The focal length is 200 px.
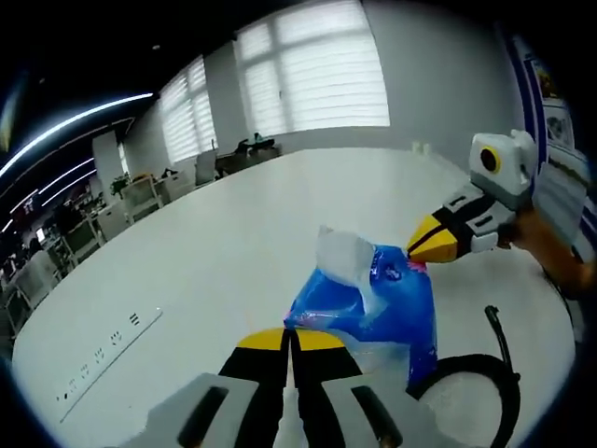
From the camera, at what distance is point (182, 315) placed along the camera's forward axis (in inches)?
7.92

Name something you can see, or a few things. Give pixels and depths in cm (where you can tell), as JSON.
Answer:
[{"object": "blue tissue pack", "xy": [373, 301], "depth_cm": 12.2}, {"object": "white table", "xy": [224, 233], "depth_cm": 37.7}, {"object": "cable", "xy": [471, 369]}, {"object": "socket strip", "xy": [103, 350]}]

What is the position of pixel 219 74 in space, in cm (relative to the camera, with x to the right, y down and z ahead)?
(-107.9, -232.3, 196.2)

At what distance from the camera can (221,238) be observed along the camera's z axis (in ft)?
1.183

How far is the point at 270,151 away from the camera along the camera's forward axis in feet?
6.581

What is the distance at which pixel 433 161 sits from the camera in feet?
2.551

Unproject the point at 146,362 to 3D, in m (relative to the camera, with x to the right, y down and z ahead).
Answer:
(-0.162, 0.138, 0.136)

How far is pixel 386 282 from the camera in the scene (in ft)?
0.428

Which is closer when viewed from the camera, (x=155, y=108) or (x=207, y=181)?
(x=207, y=181)

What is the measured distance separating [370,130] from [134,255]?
2.016 m

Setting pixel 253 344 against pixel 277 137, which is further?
pixel 277 137

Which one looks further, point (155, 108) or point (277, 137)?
point (155, 108)

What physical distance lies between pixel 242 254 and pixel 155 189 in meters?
2.679

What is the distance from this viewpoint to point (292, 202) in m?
0.471

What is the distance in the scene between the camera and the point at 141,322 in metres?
0.188

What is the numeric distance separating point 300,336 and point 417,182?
0.586 meters

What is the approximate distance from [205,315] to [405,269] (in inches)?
8.31

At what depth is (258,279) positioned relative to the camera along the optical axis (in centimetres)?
24.5
